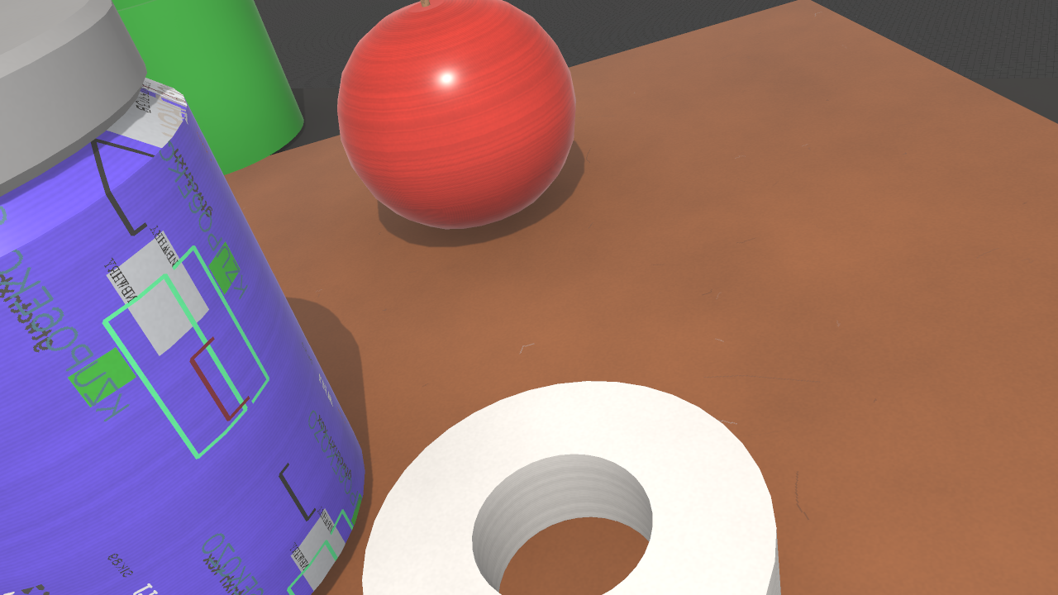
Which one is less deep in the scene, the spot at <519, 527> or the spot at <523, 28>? the spot at <519, 527>
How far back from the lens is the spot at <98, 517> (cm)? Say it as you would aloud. twelve centimetres
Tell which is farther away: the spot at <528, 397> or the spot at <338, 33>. the spot at <338, 33>
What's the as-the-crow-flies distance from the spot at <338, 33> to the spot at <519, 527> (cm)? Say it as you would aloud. three hundred eighty-six centimetres
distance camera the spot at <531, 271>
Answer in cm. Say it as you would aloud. twenty-four centimetres
